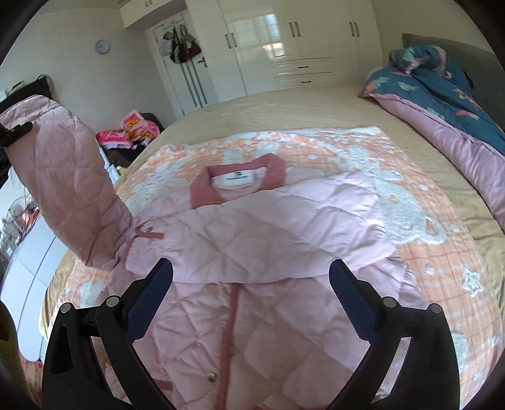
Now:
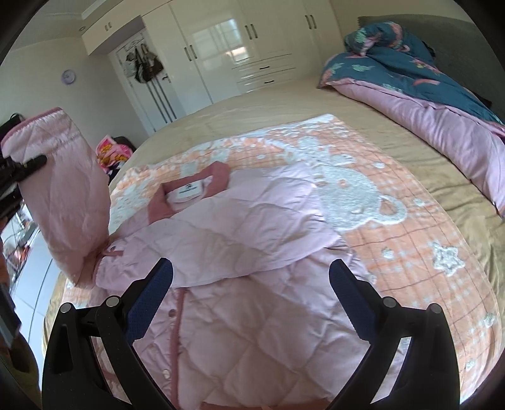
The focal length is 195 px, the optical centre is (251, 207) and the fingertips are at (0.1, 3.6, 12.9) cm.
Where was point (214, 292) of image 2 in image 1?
[276, 291]
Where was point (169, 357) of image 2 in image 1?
[219, 359]
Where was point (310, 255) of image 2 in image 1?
[373, 263]
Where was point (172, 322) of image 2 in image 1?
[224, 320]
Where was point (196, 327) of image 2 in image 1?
[254, 327]
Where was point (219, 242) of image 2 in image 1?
[286, 239]
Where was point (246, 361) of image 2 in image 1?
[311, 364]
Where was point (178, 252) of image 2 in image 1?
[236, 244]
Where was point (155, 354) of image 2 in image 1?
[200, 354]
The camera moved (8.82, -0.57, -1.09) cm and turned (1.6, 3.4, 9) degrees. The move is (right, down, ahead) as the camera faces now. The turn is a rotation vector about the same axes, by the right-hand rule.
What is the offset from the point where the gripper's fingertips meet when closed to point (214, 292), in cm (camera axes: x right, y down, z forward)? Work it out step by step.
Match in image 1: (276, 291)
Lens distortion: too large to triangulate
Estimated depth ≈ 25.2 cm
Right of the camera ≈ -5.2 cm
Down from the camera ≈ 12.0 cm
From the fingertips = (right, down, depth) - fingertips = (-5.2, 12.0, 25.2) - (0.1, 3.6, 12.9) = (-5.3, 8.4, 12.3) cm
Between the fingers? no
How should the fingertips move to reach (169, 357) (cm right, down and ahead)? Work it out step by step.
Match in image 1: (219, 359)
Lens distortion: too large to triangulate
Estimated depth ≈ 18.4 cm
Right of the camera ≈ -10.8 cm
Down from the camera ≈ 20.0 cm
From the fingertips = (right, down, depth) - fingertips = (-10.8, 20.0, 18.4) - (0.1, 3.6, 12.9) = (-10.9, 16.4, 5.5) cm
Between the fingers? no
